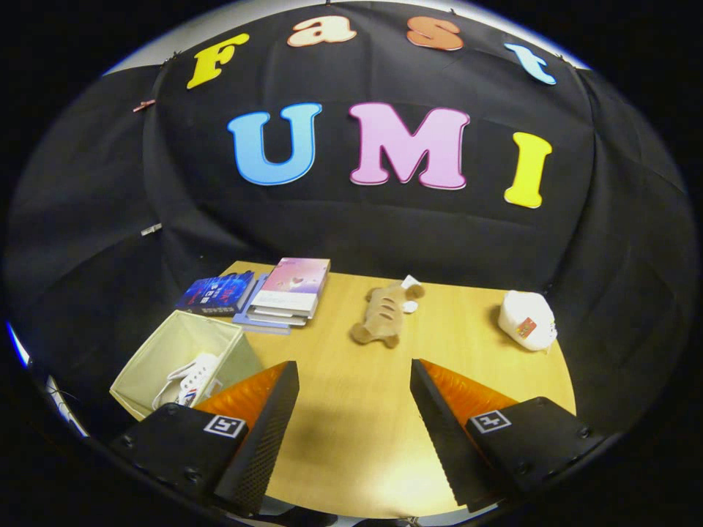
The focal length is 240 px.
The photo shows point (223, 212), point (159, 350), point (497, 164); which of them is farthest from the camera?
point (223, 212)

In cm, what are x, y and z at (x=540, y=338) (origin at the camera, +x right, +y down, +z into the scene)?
(43.4, 19.2, 40.0)

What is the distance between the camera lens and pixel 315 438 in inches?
12.68

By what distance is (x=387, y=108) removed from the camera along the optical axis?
54.4cm

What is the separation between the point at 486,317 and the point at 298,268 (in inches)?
22.12

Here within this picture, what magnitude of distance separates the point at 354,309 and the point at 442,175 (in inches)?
20.46

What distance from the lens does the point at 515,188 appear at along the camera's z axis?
603 mm

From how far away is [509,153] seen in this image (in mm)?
544

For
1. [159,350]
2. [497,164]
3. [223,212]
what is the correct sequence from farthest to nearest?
[223,212], [497,164], [159,350]

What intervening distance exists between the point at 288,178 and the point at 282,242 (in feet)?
0.92

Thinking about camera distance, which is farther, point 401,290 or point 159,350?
point 401,290

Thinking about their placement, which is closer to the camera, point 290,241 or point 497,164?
point 497,164

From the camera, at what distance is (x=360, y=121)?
0.58m

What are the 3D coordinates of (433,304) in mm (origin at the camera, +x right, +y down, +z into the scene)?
(232, 131, 648)

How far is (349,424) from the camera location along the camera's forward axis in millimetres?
348

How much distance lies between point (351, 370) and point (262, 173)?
736 mm

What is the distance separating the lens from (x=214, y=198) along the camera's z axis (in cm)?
82.2

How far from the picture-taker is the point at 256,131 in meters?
0.64

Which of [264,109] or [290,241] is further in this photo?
[290,241]

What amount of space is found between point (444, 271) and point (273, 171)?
71.0cm

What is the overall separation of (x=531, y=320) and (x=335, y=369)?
458 mm

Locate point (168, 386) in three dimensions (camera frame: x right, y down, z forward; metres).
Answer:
(-0.404, 0.299, 0.338)

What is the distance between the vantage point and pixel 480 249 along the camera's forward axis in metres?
0.75
